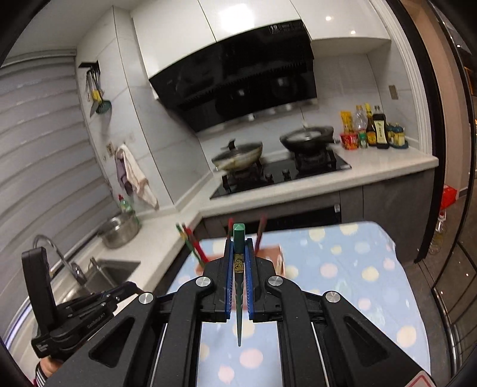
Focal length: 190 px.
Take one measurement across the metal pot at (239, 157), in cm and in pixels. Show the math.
True size ≈ 23.1 cm
Opposite edges: (219, 153), (259, 158)
Size in the image = √((259 − 219)² + (158 − 153)²) = 40 px
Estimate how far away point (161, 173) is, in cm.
88.8
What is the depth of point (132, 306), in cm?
5.6
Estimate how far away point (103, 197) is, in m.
0.946
